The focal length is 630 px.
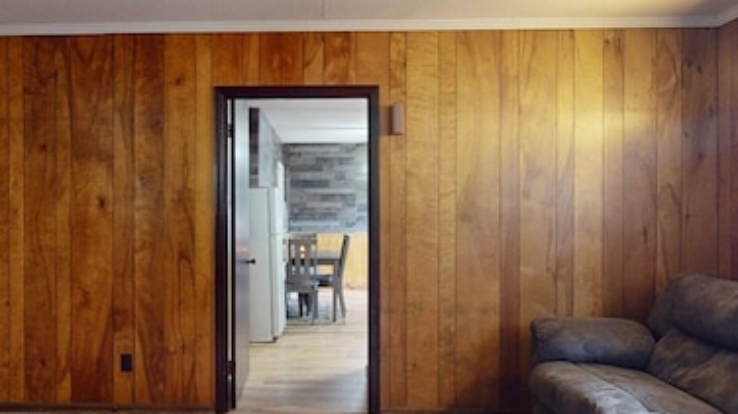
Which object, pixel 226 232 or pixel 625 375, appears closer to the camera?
pixel 625 375

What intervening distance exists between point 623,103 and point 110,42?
124 inches

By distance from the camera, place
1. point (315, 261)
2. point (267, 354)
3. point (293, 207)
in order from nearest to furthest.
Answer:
point (267, 354), point (315, 261), point (293, 207)

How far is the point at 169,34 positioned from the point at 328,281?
14.3 ft

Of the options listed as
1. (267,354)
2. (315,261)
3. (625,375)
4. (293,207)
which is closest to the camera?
(625,375)

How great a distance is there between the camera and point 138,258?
3.80 metres

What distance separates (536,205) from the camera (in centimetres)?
395

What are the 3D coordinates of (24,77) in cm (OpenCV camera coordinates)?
(-216, -81, 378)

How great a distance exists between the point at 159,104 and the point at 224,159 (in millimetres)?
522

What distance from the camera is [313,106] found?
658 cm

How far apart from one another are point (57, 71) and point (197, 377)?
6.88 ft

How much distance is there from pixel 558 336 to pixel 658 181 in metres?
1.20

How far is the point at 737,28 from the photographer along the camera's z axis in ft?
12.5

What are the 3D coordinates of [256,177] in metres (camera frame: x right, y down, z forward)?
(-1.18, -0.30, 6.47)

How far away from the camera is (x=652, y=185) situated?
3980 millimetres

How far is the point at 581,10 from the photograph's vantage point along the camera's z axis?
3.77m

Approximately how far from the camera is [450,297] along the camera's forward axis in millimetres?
3910

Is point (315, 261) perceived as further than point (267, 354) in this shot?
Yes

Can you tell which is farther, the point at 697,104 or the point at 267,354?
the point at 267,354

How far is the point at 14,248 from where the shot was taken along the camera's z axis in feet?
12.4

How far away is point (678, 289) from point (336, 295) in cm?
422

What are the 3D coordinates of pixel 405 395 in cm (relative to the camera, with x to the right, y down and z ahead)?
(21, 115, 389)

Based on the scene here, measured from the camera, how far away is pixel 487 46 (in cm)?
392
